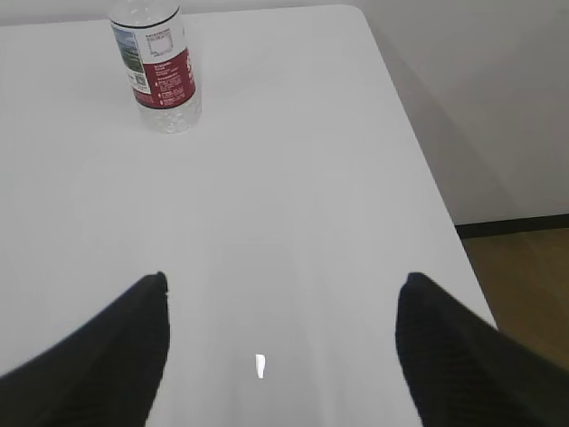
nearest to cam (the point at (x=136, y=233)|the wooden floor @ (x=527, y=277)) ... The point at (x=136, y=233).
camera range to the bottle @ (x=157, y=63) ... 0.395 meters.
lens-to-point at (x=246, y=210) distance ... 0.411 meters.
